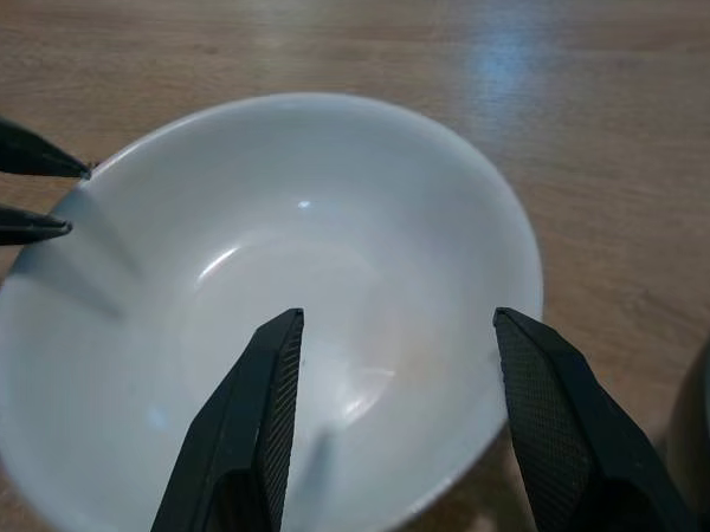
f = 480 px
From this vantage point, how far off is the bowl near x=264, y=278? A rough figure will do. roughly 19 cm
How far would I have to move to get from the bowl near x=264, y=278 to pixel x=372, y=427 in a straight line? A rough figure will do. roughly 7 cm
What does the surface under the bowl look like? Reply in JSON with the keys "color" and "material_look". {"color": "brown", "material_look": "wood grain"}
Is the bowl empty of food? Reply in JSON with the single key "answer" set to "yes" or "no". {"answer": "yes"}
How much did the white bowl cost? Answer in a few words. Can't tell from the photo.
